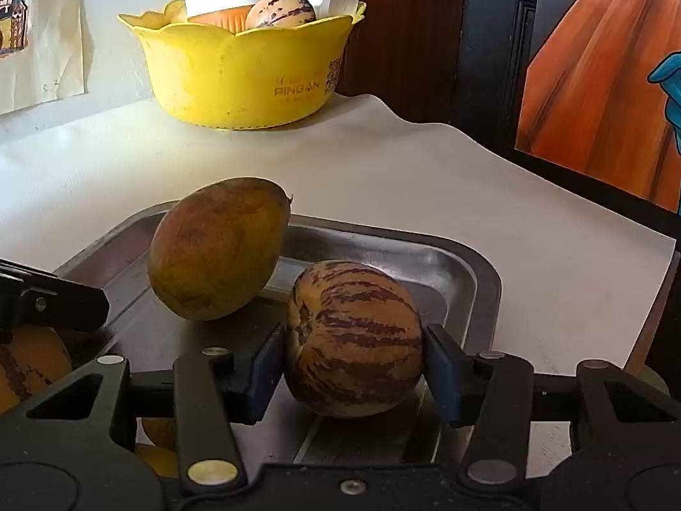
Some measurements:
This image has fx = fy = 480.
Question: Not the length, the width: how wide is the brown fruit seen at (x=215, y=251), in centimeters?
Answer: Approximately 5.1 cm

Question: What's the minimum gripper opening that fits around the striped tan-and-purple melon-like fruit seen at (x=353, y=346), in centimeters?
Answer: Approximately 3.6 cm

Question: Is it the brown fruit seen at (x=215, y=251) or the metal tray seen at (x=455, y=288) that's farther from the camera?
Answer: The metal tray

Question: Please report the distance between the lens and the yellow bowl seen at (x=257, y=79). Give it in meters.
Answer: Approximately 0.338 m

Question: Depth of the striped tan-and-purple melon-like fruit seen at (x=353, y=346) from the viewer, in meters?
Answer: Approximately 0.118 m

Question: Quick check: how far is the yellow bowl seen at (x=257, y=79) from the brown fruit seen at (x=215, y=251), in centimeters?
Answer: Approximately 20.2 cm

